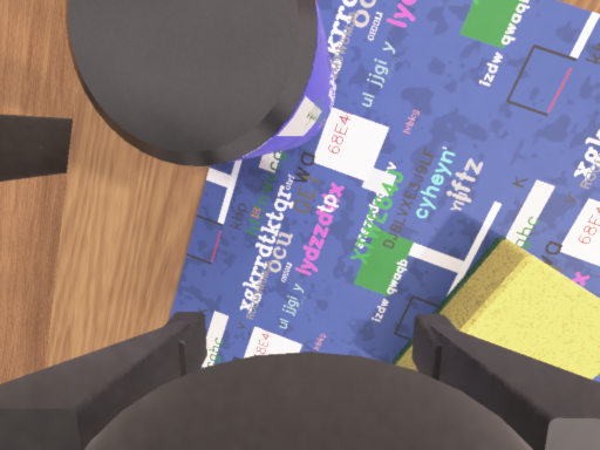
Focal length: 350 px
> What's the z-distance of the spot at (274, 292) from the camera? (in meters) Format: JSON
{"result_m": 0.233}
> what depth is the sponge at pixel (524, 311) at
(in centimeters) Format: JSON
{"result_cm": 17.6}
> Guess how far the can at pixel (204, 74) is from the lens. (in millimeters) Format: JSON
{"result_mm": 87}
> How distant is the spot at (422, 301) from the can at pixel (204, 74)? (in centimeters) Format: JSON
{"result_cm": 18.8}
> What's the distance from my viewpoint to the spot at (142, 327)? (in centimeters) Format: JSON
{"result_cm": 25.6}
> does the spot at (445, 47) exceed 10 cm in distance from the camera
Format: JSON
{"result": true}
